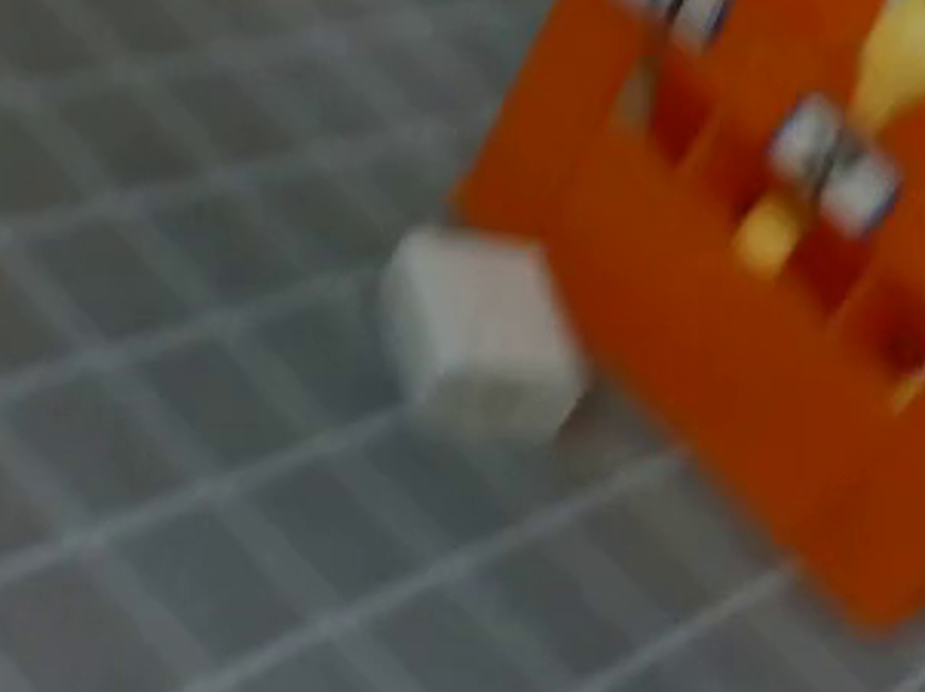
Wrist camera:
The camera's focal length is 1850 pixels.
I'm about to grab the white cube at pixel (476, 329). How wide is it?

50 millimetres

